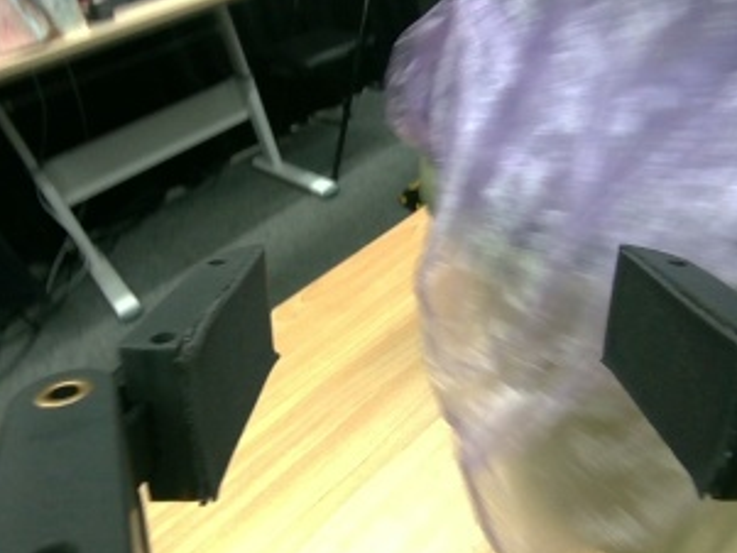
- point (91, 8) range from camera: 1.3 metres
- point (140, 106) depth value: 1.9 metres
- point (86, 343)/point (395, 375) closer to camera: point (395, 375)
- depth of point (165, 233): 1.9 metres
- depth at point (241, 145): 2.3 metres
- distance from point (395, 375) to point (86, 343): 1.4 metres
